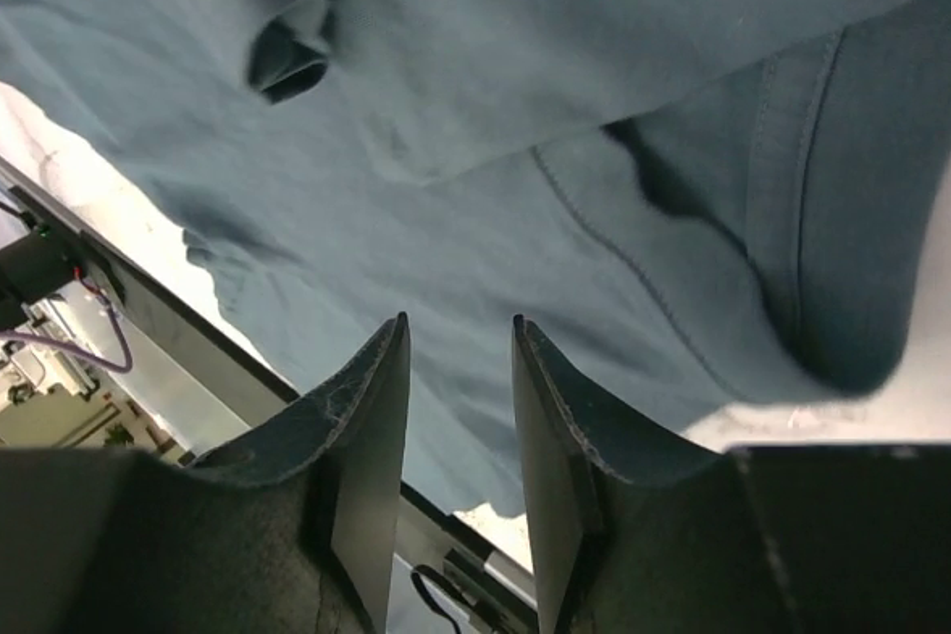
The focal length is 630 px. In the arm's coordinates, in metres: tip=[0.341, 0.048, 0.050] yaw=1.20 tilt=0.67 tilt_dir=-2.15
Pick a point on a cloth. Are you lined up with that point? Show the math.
Cloth: at (525, 5)
Going straight down, the gripper lands at: (558, 236)
Gap right in the picture ≈ -0.014 m
Gap up in the picture ≈ 0.062 m
Picture right, in the arm's axes = (cos(yaw), sin(yaw)) = (cos(1.20), sin(1.20)) = (0.362, 0.932)
Picture up, in the arm's axes = (-sin(yaw), cos(yaw)) = (-0.932, 0.362)
Move = gap right * picture right + gap up * picture up = -0.014 * (0.362, 0.932) + 0.062 * (-0.932, 0.362) = (-0.063, 0.009) m
Target = tip + move = (0.341, 0.048) + (-0.063, 0.009) = (0.278, 0.057) m
Distance to move = sqrt((-0.063)^2 + 0.009^2) = 0.064 m
Lined up (within 0.02 m)? 0.064 >= 0.02, so no
